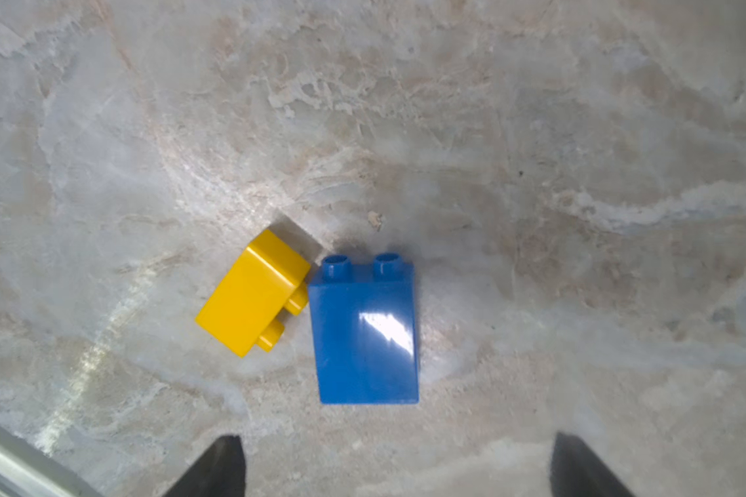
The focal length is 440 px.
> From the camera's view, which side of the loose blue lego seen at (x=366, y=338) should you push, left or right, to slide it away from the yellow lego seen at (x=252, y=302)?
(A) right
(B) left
(B) left
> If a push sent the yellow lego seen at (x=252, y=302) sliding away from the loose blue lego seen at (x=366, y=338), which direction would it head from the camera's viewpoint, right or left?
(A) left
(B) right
(A) left
